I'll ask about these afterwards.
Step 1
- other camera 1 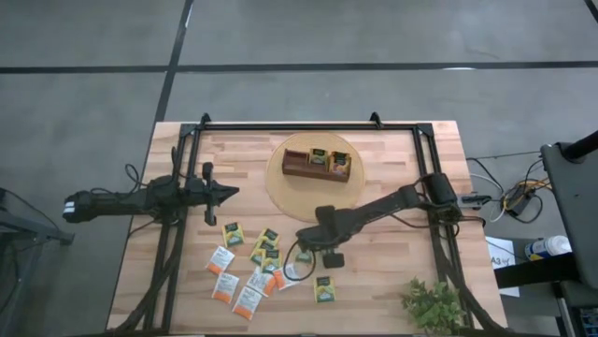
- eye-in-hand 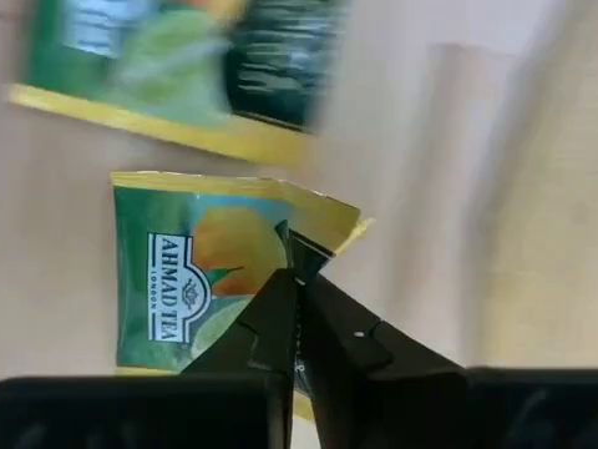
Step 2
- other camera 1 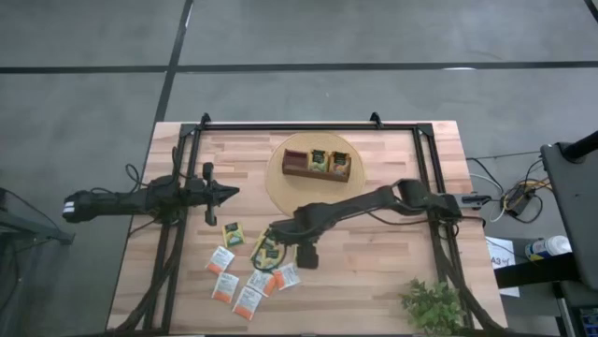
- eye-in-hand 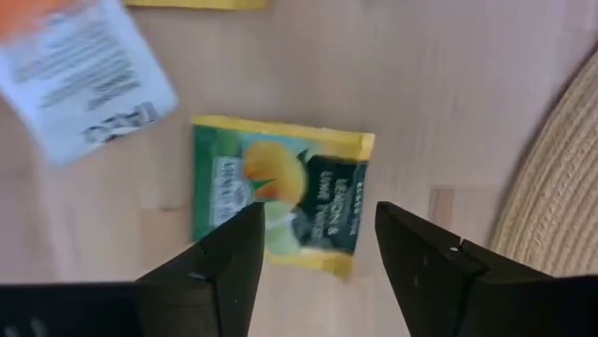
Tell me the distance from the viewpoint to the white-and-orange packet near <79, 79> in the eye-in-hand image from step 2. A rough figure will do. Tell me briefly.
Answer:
Looks like 13 centimeters.
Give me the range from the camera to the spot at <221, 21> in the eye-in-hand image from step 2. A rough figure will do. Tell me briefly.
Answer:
The camera is 12 centimeters from the spot at <221, 21> in the eye-in-hand image from step 2.
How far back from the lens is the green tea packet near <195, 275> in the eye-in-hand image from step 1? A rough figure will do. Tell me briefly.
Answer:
Roughly 11 centimeters.
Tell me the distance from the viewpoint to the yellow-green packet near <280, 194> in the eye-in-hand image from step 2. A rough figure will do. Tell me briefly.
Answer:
That's 13 centimeters.
